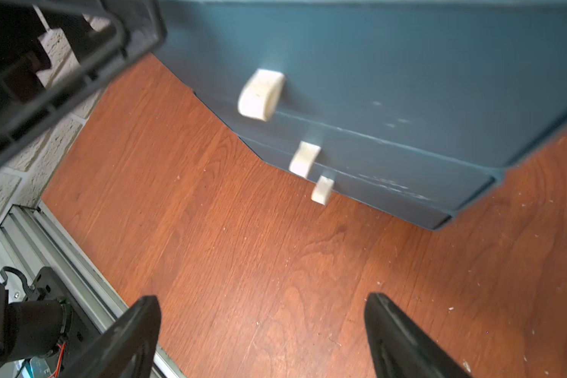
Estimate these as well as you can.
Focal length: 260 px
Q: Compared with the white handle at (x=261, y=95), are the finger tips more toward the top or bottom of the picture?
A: The finger tips are closer to the bottom edge than the white handle at (x=261, y=95).
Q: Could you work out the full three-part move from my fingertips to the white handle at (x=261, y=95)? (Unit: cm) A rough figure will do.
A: Move the gripper 0cm to the left, 7cm up and 3cm forward.
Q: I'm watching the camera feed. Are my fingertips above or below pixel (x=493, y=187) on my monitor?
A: In the photo, the fingertips are below pixel (x=493, y=187).
